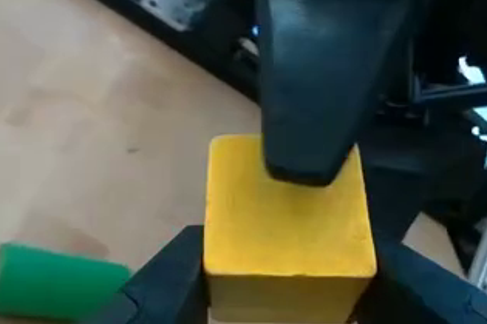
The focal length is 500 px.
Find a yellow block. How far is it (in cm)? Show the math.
Pixel: (288, 233)
Edges: (204, 229), (370, 229)
Apparent size = 370 − 204 = 166 px
Physical size ≈ 2.9 cm
Distance = focal length × physical size / apparent size = 500 × 2.9 / 166 = 8.7 cm
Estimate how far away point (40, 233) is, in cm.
26.5
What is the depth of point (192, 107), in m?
0.457
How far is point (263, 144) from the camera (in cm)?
8.5
